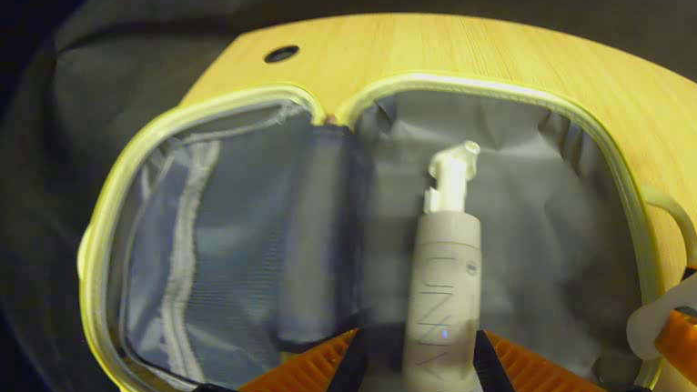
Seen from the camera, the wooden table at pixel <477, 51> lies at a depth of 13.6 inches.
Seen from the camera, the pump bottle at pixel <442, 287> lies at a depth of 5.7 inches.
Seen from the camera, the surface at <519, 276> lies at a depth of 6.9 inches.
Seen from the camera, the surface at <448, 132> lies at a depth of 9.7 inches.
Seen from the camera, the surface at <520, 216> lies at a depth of 7.7 inches.
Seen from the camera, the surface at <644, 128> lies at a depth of 9.2 inches.
